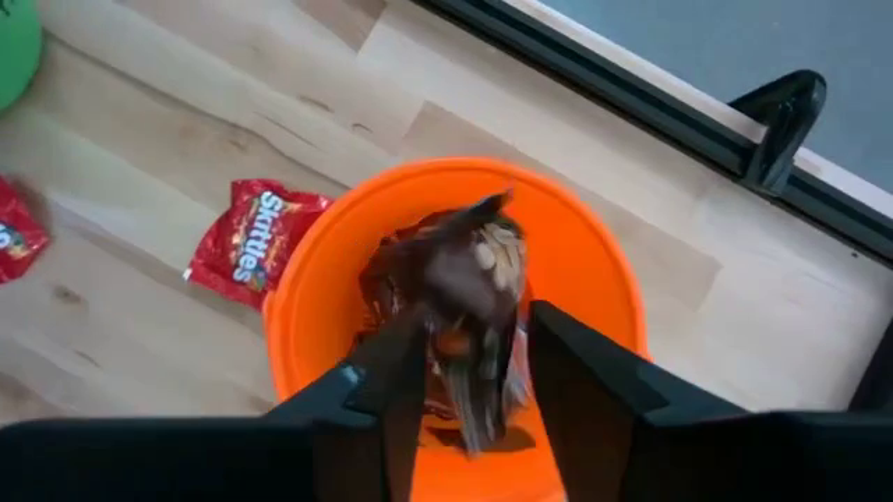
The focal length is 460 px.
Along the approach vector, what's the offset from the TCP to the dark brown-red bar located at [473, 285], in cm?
0.8 centimeters
